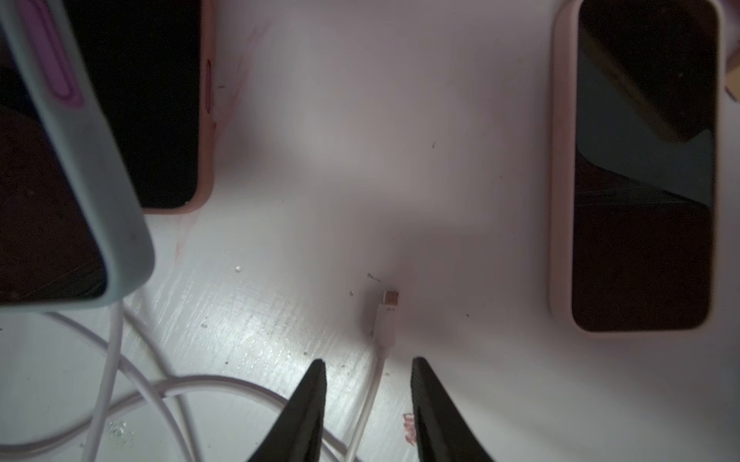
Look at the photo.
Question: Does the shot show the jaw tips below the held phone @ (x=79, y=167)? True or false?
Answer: True.

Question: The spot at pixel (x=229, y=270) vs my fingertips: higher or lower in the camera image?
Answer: Higher.

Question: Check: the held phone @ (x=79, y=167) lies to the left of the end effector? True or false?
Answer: True.

